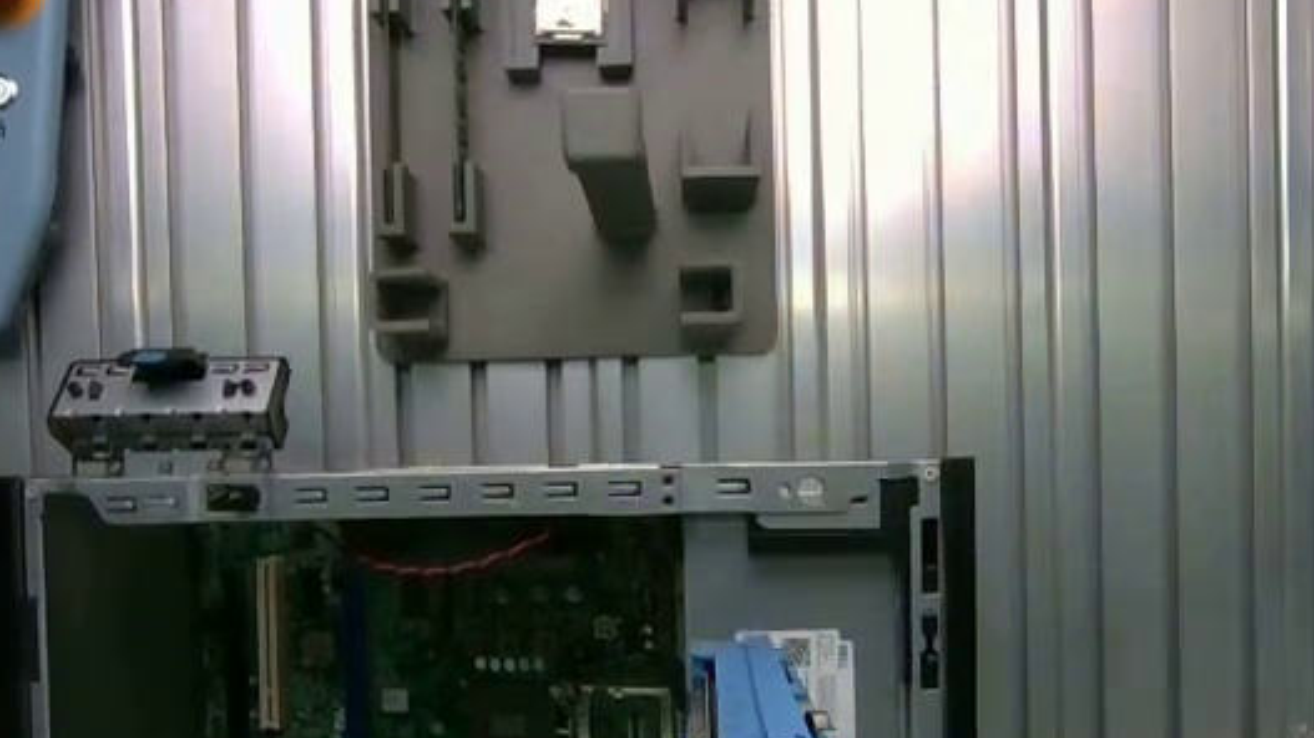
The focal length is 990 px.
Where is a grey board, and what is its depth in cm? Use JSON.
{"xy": [552, 290], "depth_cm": 50.6}
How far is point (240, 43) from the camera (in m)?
0.51
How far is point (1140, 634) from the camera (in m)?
0.51
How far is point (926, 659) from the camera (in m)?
0.34
